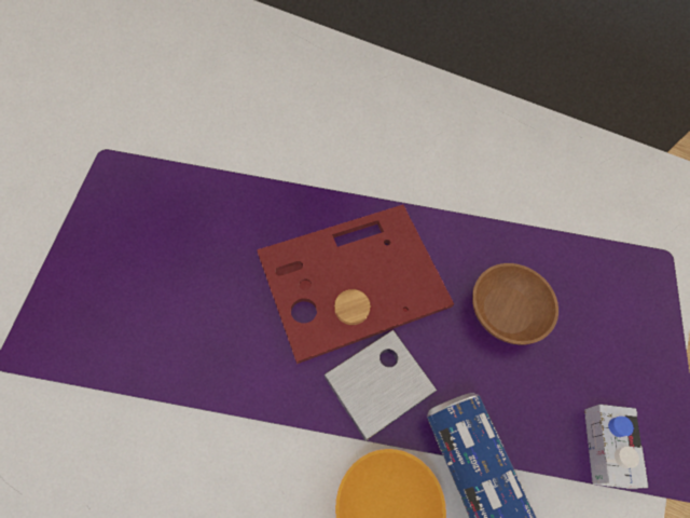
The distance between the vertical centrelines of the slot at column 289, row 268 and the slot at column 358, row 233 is 9 centimeters.
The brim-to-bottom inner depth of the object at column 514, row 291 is 2 centimeters.
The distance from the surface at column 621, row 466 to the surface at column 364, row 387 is 24 centimeters.
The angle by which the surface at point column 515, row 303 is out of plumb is 90 deg.
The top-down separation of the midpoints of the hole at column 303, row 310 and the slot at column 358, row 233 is 11 centimeters.
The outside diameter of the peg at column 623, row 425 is 2 centimeters.
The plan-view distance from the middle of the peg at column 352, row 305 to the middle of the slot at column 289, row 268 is 8 centimeters.
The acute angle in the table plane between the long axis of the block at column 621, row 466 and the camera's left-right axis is 84 deg.
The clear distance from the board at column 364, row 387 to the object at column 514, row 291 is 8 centimeters.
